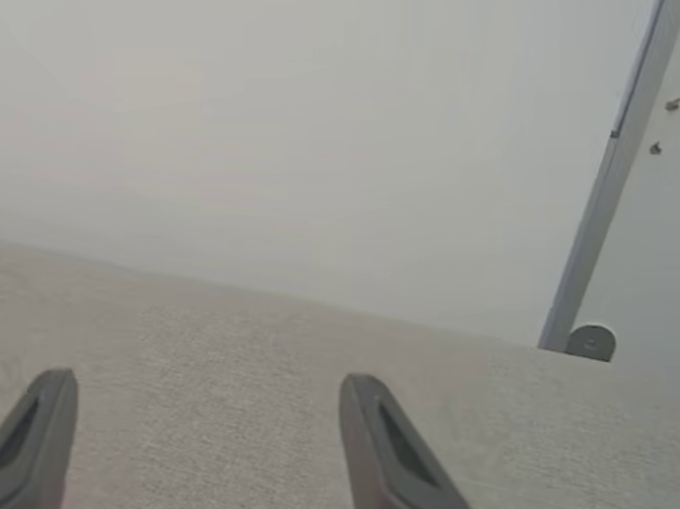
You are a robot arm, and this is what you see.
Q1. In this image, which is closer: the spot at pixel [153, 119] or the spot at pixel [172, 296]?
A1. spot at pixel [172, 296]

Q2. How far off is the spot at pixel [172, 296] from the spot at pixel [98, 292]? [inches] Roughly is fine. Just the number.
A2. 2

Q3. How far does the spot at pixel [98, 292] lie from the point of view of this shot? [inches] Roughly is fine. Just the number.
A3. 16

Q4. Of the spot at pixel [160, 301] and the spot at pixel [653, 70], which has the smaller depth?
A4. spot at pixel [160, 301]

